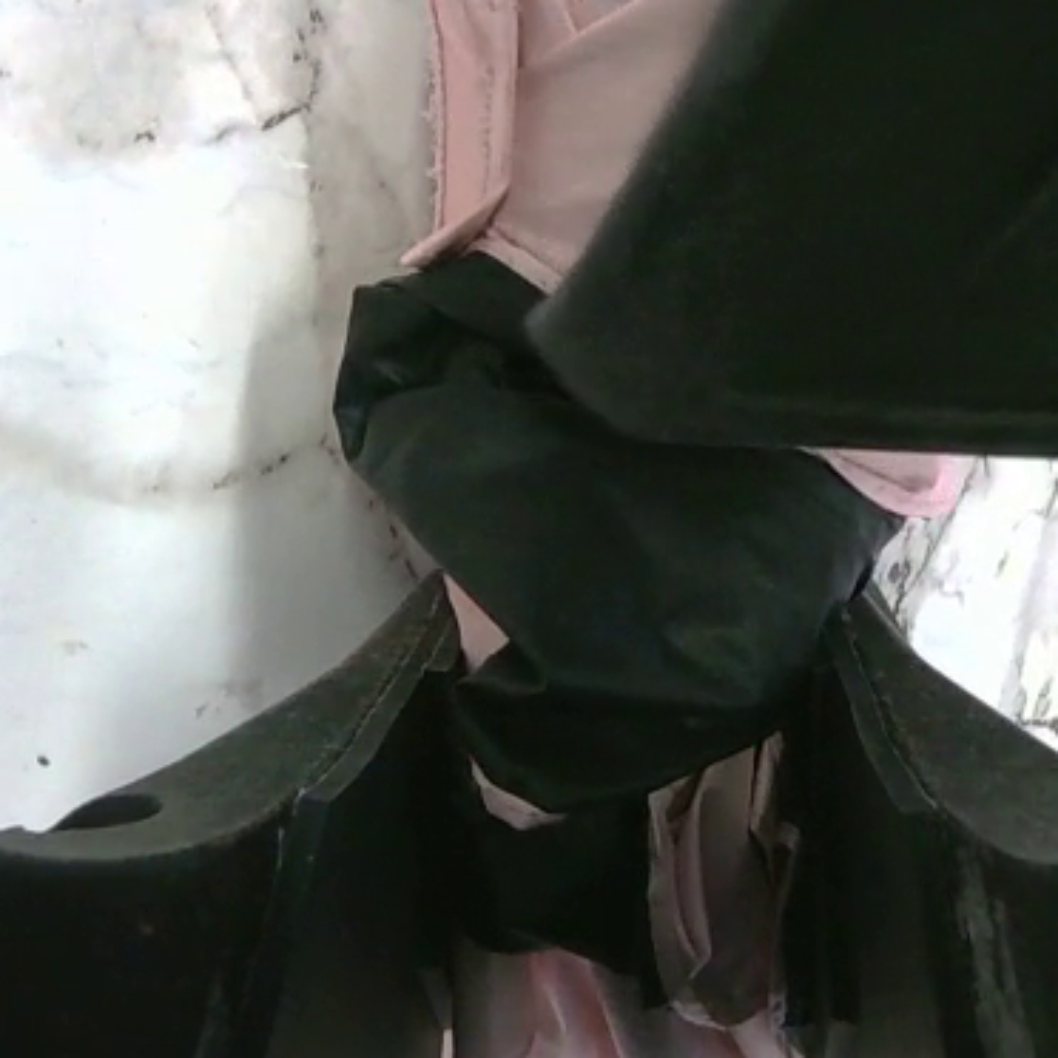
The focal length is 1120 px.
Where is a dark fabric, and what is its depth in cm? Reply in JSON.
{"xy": [661, 584], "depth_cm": 10.2}
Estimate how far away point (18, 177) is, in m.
0.122
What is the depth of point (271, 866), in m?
0.062
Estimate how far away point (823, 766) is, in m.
0.091
